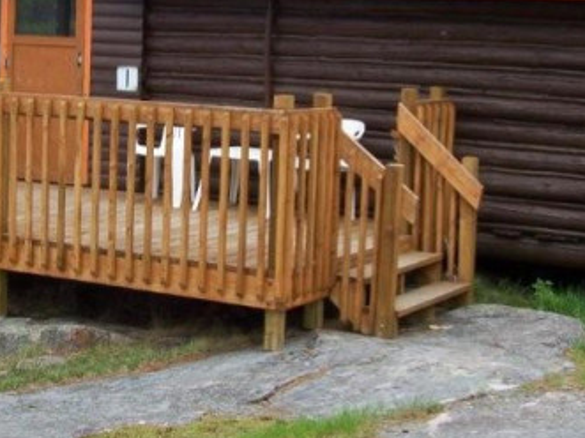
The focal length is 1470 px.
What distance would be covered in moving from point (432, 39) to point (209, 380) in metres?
4.77

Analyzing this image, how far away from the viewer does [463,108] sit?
41.7ft

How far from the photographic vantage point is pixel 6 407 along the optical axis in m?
9.00

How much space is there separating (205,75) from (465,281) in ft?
12.6

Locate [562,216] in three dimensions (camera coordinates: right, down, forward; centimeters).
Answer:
(224, -3, 1242)

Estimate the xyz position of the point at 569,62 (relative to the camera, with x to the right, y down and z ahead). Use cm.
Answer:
(228, -129, 1228)

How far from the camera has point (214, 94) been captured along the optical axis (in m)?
13.8

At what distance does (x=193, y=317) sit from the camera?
11.2 metres

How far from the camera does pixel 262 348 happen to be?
390 inches

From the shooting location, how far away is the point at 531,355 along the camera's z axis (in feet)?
31.5

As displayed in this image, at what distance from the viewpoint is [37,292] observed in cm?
1217

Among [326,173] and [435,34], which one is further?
[435,34]

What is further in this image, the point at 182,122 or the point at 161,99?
the point at 161,99

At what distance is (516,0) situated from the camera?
12436mm

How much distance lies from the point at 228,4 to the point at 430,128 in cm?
258

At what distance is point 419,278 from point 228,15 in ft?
12.1

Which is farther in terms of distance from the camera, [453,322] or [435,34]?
[435,34]

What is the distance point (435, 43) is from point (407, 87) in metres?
0.64

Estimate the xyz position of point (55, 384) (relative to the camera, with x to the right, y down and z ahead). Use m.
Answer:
(-1.58, 1.10, 9.71)

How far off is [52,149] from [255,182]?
2.01m

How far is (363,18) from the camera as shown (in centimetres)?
1312
